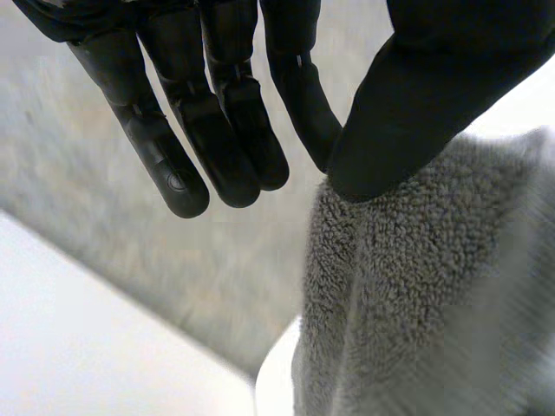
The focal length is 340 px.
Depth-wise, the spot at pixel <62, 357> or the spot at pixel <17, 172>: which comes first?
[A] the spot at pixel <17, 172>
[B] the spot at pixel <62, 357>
[B] the spot at pixel <62, 357>
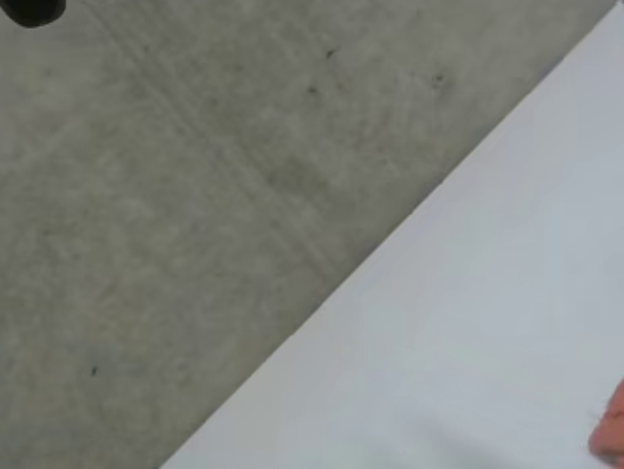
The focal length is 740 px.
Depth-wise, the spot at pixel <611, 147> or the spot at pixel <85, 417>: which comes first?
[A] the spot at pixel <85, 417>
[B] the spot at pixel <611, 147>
[B] the spot at pixel <611, 147>
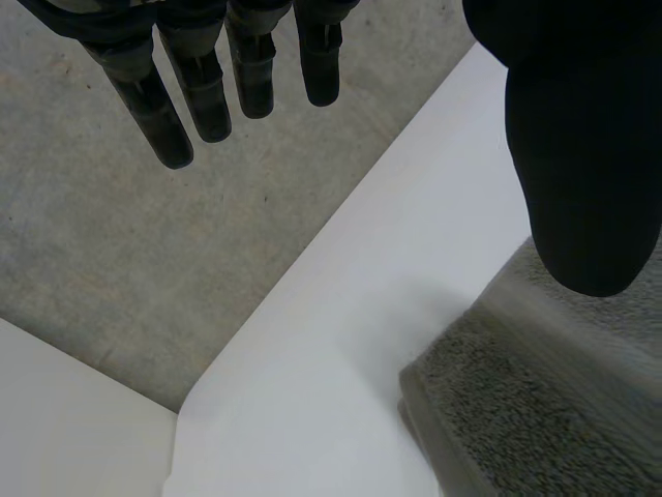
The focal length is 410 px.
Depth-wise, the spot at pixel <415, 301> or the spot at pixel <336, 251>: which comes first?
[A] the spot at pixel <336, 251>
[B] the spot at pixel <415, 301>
[B] the spot at pixel <415, 301>
